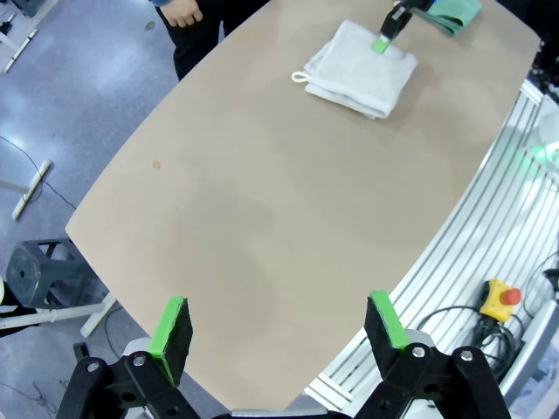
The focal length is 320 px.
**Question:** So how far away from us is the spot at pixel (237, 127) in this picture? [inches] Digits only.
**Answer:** 23.5

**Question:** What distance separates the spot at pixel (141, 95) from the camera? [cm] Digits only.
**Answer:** 166.4

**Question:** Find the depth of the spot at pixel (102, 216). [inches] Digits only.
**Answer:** 23.7

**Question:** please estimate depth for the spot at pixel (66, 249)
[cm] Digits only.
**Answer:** 152.8

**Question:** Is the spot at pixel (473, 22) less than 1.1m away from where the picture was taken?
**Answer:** Yep

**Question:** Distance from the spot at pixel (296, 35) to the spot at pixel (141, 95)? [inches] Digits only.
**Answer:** 54.6

